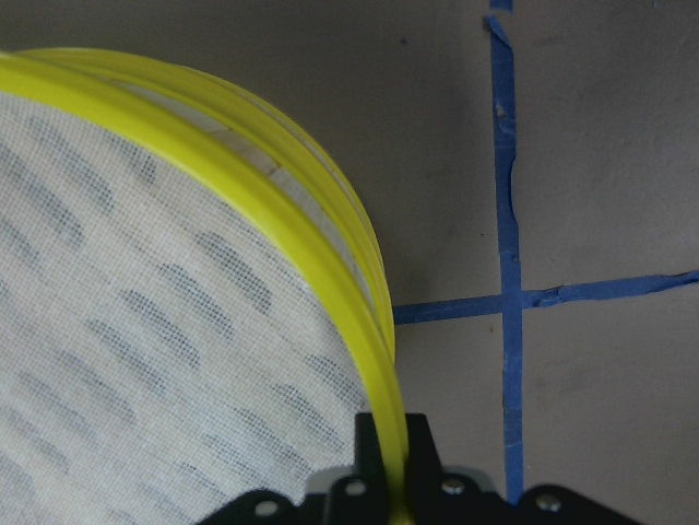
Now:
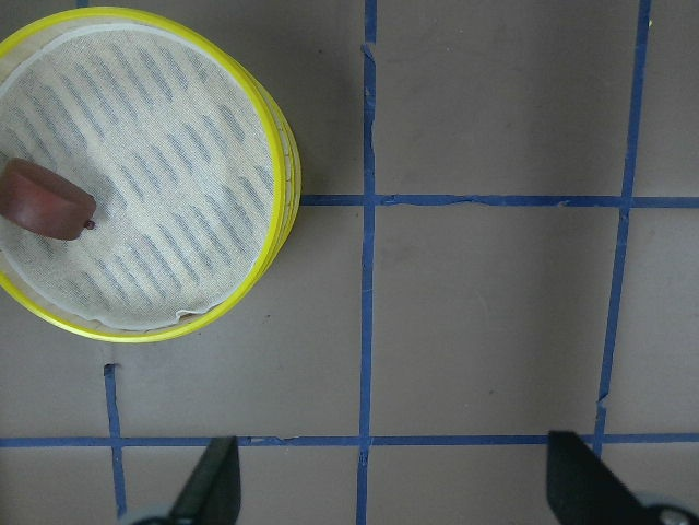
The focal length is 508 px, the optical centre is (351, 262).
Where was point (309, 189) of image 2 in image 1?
[403, 297]
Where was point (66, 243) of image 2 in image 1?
out of view
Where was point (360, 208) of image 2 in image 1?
[497, 317]
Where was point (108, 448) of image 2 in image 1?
out of view
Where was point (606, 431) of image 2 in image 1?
out of view
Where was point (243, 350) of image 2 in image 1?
out of view
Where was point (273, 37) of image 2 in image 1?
[308, 25]
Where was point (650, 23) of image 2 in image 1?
out of view
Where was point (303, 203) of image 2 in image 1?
[397, 323]
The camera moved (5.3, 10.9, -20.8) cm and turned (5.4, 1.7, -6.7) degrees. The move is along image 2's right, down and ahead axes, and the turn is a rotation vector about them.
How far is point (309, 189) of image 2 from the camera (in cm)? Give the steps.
Same point in image 1: (403, 297)
Lens distortion: small
Corrected for the turn = (403, 297) rotated by (-5.4, -1.7, 6.7) degrees = (381, 350)
Shift in y = 350 - 189 = 161 px
Pixels from centre = 350 - 262 = 88 px
Depth = (focal length · move down - pixels from centre · move ahead) / shift = (508 · 10.9 - 88 · (-20.8)) / 161 = (5537.2 - (-1830.4)) / 161 = 7367.6 / 161 = 45.8 cm
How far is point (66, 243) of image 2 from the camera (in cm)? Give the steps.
Same point in image 1: out of view, so can't triangulate
Depth by eye ≈ 37.4 cm
